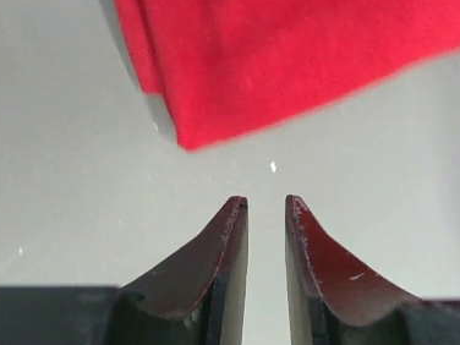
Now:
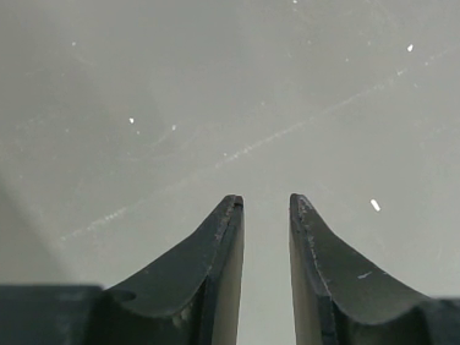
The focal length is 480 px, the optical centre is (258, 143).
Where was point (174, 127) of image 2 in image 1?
[21, 251]
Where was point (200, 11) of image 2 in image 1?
[49, 137]
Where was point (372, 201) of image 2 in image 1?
hidden
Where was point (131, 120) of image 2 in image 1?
out of view
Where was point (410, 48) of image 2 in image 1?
[273, 167]
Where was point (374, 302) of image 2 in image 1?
on the gripper
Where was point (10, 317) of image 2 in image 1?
on the gripper
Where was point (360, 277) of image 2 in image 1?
on the gripper
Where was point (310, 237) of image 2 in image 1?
on the gripper
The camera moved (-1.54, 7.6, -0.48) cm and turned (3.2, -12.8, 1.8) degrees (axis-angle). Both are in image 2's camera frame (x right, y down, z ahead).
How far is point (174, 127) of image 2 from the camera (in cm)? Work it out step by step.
Same point in image 1: (21, 251)
Lens distortion: small
With the camera's turn undone = (21, 251) rotated by (-3.2, 12.8, -1.8) degrees = (144, 275)
Parallax in y = 275 − 127 = 148 px
Pixels from centre = 275 − 143 = 132 px
Depth = (focal length × move down − pixels from centre × move ahead) / parallax = (480 × 7.6 − 132 × (-0.48)) / 148 = (3648 − (-63.36)) / 148 = 3711.36 / 148 = 25.1 cm
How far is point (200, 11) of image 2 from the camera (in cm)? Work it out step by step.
Same point in image 1: (49, 137)
Lens distortion: small
With the camera's turn undone = (49, 137) rotated by (-3.2, 12.8, -1.8) degrees = (167, 168)
Parallax in y = 168 − 11 = 157 px
Pixels from centre = 168 − 143 = 25 px
Depth = (focal length × move down − pixels from centre × move ahead) / parallax = (480 × 7.6 − 25 × (-0.48)) / 157 = (3648 − (-12)) / 157 = 3660 / 157 = 23.3 cm
